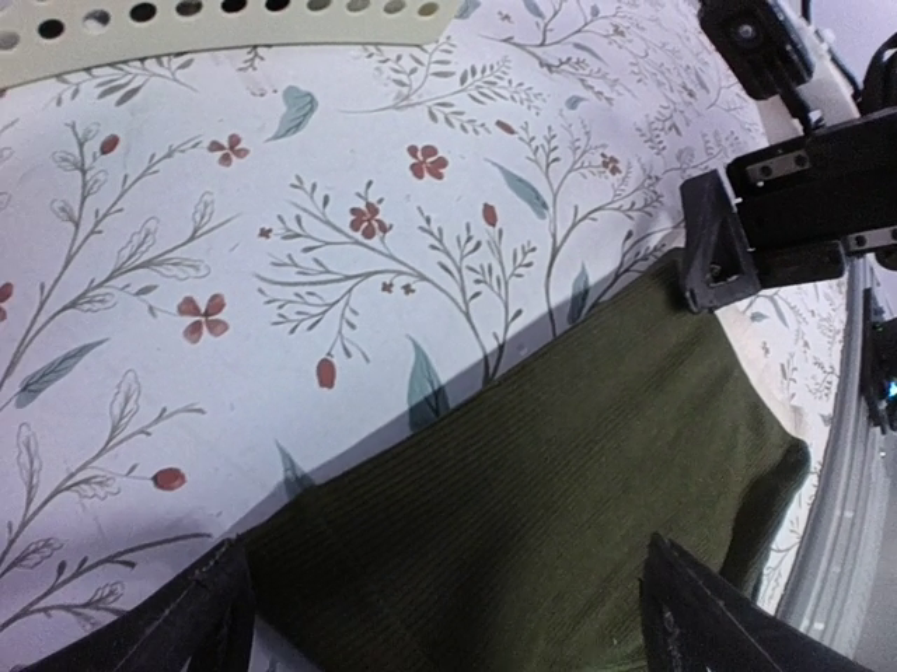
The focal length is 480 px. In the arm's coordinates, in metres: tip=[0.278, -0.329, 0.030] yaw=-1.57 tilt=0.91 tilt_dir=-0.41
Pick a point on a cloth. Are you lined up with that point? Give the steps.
Cloth: at (481, 546)
Where the gripper would land if lowered vertically: (413, 562)
Gap right in the picture ≈ 0.020 m
Gap up in the picture ≈ 0.003 m
Picture right, in the arm's axes = (cos(yaw), sin(yaw)) = (cos(-1.57), sin(-1.57)) = (0.001, -1.000)
Picture up, in the arm's axes = (-sin(yaw), cos(yaw)) = (1.000, 0.001)
Move = gap right × picture right + gap up × picture up = 0.020 × (0.001, -1.000) + 0.003 × (1.000, 0.001) = (0.003, -0.020) m
New position = tip + move = (0.278, -0.329) + (0.003, -0.020) = (0.281, -0.349) m
Length of the move = √(0.003² + (-0.020)²) = 0.02022 m
Lined up (within 0.02 m)? 0.02022 ≥ 0.02, so no
